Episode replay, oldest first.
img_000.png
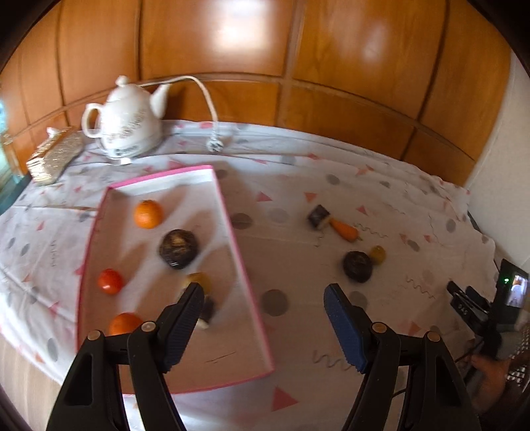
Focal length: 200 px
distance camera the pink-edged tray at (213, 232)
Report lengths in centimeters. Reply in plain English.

Estimated at 25.2 centimeters.

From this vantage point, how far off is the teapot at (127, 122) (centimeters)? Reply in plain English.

The depth is 29.8 centimeters.

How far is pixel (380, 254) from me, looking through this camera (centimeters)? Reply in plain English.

Depth: 24.6 centimeters.

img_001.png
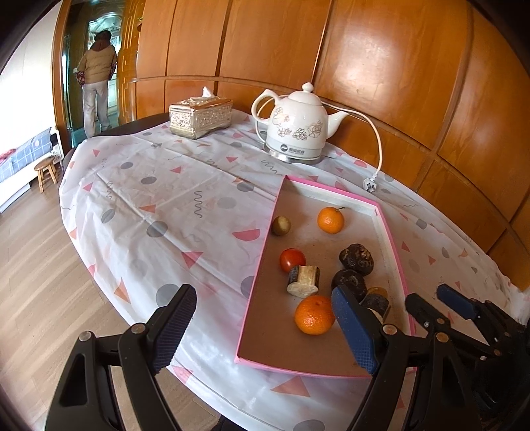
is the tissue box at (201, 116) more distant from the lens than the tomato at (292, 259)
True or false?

True.

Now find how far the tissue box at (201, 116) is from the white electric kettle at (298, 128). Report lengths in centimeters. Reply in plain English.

Estimated: 26.3 centimeters.

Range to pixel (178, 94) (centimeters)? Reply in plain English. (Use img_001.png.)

It's roughly 72.4 centimeters from the lens.

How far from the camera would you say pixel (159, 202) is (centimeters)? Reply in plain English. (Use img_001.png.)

Roughly 28.3 centimeters from the viewpoint.

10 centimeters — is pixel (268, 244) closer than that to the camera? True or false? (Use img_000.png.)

False.

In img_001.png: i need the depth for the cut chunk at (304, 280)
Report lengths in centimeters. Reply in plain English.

Roughly 19.1 centimeters from the viewpoint.

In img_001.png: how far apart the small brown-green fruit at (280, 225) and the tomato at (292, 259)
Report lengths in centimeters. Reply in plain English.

About 5.4 centimeters apart.

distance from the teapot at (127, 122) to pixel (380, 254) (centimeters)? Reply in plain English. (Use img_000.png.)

It comes to 50.4 centimeters.

